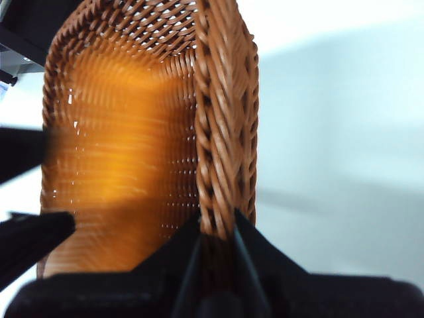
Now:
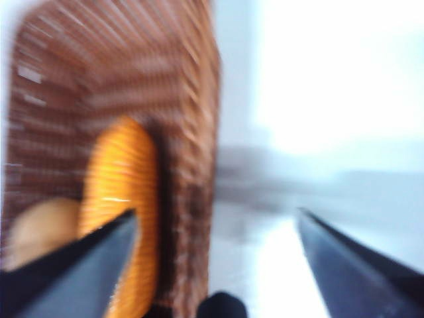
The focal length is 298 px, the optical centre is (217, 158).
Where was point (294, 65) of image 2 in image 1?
[382, 146]
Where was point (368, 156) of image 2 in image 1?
out of view
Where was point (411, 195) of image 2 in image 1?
out of view
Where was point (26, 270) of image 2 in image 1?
on the gripper
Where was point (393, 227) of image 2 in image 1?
out of view
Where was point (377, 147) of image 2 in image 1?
out of view
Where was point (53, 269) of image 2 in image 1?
on the gripper
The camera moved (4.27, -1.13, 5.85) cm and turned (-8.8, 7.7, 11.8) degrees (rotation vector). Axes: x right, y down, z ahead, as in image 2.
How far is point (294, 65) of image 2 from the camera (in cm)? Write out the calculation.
Match in image 1: (382, 146)
Lens distortion: small
Corrected for the turn = (382, 146) rotated by (8.8, -7.7, -11.8) degrees = (326, 73)
Disparity in x = 326 - 294 = 32 px
Pixels from centre = 326 - 217 = 109 px
Depth = (focal length × move right - pixels from centre × move ahead) / disparity = (298 × 4.27 - 109 × 5.85) / 32 = (1272.46 - 637.65) / 32 = 634.81 / 32 = 19.8 cm
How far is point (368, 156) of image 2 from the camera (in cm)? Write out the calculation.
Match in image 1: out of view, so can't triangulate
Estimated depth ≈ 17.2 cm
